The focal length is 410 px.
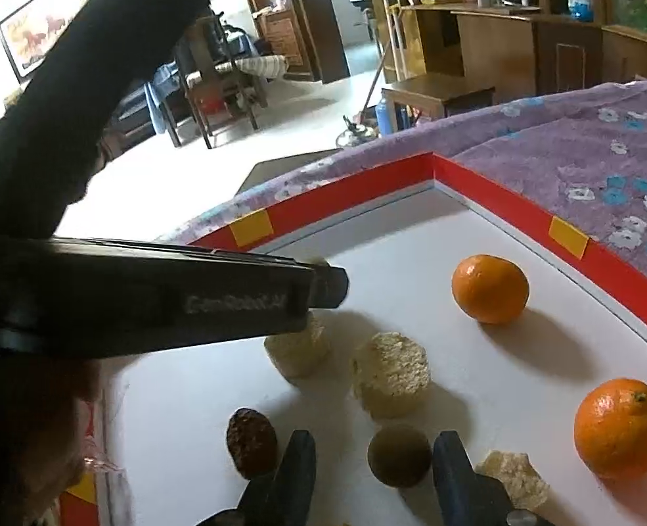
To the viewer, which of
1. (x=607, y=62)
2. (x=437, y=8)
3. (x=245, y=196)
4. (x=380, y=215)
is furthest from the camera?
(x=437, y=8)

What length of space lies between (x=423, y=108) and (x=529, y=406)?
1.360 metres

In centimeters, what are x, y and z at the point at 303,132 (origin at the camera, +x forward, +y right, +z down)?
(258.9, -14.2, -86.6)

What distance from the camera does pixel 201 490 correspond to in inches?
5.44

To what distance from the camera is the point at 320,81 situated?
3562mm

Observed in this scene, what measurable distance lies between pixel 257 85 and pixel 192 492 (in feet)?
11.752

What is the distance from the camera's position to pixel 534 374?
142 mm

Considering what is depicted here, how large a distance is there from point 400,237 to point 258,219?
3.48 inches

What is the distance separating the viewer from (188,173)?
8.695 feet

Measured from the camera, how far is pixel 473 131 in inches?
13.18

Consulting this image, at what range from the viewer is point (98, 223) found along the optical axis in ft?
8.510

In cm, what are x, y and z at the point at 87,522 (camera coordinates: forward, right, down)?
(12.1, -10.2, 9.8)

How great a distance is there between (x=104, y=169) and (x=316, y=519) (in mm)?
4477

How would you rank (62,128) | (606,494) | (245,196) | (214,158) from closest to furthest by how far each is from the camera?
(62,128)
(606,494)
(245,196)
(214,158)

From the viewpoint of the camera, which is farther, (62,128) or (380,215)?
(380,215)

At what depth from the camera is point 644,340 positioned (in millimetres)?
139

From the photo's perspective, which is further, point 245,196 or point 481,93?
point 481,93

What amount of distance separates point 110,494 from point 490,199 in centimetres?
26.0

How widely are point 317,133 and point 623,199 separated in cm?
242.3

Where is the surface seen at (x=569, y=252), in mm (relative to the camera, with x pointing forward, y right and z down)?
(179, 124, -10)

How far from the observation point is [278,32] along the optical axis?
3.695m

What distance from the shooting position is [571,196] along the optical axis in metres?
0.244

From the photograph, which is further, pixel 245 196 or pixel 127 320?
pixel 245 196
